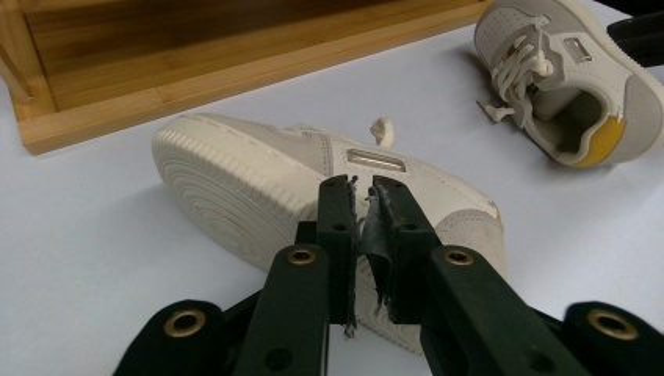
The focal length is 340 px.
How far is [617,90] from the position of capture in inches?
8.41

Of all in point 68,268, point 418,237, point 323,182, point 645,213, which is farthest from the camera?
point 645,213

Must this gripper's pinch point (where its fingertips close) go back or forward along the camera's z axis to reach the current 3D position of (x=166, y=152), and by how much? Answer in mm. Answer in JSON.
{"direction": "forward", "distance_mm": 23}

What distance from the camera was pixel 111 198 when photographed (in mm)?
185

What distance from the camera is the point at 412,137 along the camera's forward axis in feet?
0.811

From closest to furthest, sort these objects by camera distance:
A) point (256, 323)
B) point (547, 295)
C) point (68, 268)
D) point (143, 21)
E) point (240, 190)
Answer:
1. point (256, 323)
2. point (240, 190)
3. point (68, 268)
4. point (547, 295)
5. point (143, 21)

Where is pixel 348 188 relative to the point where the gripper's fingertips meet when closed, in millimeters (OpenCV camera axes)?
(-5, -7, -15)

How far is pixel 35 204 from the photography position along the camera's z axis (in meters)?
0.178

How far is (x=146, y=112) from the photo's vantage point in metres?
0.218

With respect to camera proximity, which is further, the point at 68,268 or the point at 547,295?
the point at 547,295

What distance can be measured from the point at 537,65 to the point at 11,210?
0.322 metres

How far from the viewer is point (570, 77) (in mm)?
219

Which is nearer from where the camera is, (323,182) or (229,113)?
(323,182)

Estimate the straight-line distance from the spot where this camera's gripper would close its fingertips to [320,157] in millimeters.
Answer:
24

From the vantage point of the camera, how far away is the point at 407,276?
0.079 metres

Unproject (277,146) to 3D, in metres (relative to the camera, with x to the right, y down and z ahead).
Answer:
(-0.018, -0.014, 0.115)

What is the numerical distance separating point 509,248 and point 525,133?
11.4 cm

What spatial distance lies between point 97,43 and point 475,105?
0.302 meters

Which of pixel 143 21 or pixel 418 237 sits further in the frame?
pixel 143 21

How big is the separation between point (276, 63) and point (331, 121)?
0.220ft

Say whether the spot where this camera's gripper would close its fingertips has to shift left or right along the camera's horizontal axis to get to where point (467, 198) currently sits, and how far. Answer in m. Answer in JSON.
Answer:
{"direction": "right", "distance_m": 0.041}

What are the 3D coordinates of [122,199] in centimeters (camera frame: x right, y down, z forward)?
(-11.5, 0.6, 18.6)

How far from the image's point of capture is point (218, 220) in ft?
0.502

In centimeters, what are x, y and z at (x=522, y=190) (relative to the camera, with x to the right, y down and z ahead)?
(12.9, 0.1, 23.1)

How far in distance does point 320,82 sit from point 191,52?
103 millimetres

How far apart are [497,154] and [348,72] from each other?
134 millimetres

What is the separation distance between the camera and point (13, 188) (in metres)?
0.181
